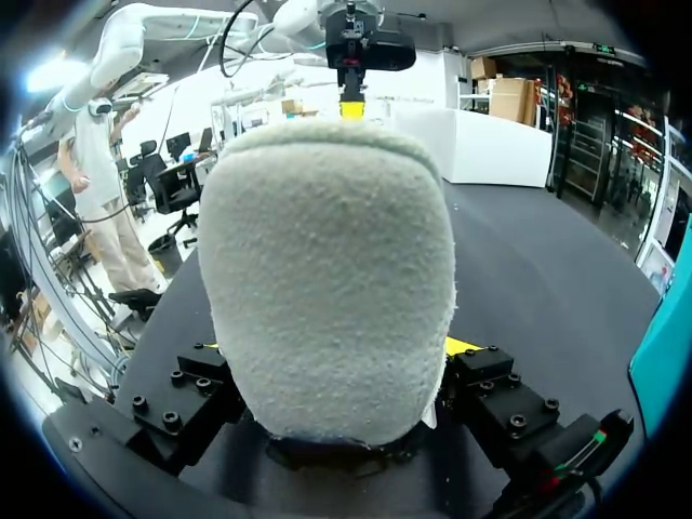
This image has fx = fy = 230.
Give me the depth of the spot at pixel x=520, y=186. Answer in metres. 0.396 m
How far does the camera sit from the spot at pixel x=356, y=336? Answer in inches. 1.9 in
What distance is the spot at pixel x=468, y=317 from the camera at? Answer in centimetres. 14.1 cm
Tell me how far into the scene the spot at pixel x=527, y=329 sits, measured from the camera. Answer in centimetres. 12.2 cm
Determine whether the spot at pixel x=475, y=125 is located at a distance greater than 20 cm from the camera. yes
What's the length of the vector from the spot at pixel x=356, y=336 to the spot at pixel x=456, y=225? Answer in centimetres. 24.4 cm
